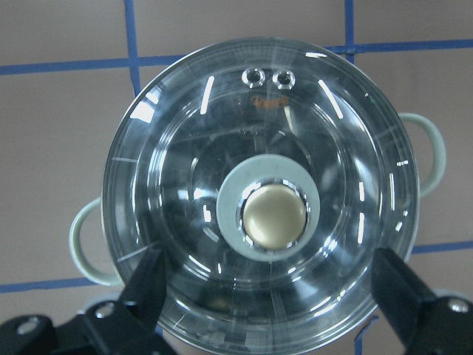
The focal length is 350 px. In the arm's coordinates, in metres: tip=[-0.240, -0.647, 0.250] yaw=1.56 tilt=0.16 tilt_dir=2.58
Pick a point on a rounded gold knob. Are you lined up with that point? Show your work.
Rounded gold knob: pixel (275, 214)
Going straight down, the gripper lands at: (257, 237)
Gap right in the picture ≈ 0.010 m
Gap up in the picture ≈ 0.014 m
Picture right, in the arm's axes = (cos(yaw), sin(yaw)) = (cos(1.56), sin(1.56)) = (0.011, 1.000)
Picture up, in the arm's axes = (-sin(yaw), cos(yaw)) = (-1.000, 0.011)
Move = gap right × picture right + gap up × picture up = 0.010 × (0.011, 1.000) + 0.014 × (-1.000, 0.011) = (-0.014, 0.010) m
Goal = tip + move = (-0.240, -0.647) + (-0.014, 0.010) = (-0.254, -0.637) m
Length of the move = √((-0.014)² + 0.010²) = 0.017 m
Lined up (within 0.02 m)? 0.017 < 0.02, so yes
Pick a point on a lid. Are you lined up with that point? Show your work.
Lid: pixel (260, 160)
Going straight down, the gripper lands at: (257, 237)
Gap right in the picture ≈ 0.004 m
Gap up in the picture ≈ 0.045 m
Picture right, in the arm's axes = (cos(yaw), sin(yaw)) = (cos(1.56), sin(1.56)) = (0.011, 1.000)
Picture up, in the arm's axes = (-sin(yaw), cos(yaw)) = (-1.000, 0.011)
Move = gap right × picture right + gap up × picture up = 0.004 × (0.011, 1.000) + 0.045 × (-1.000, 0.011) = (-0.045, 0.004) m
Goal = tip + move = (-0.240, -0.647) + (-0.045, 0.004) = (-0.285, -0.643) m
Length of the move = √((-0.045)² + 0.004²) = 0.045 m
Lined up (within 0.02 m)? 0.045 ≥ 0.02, so no
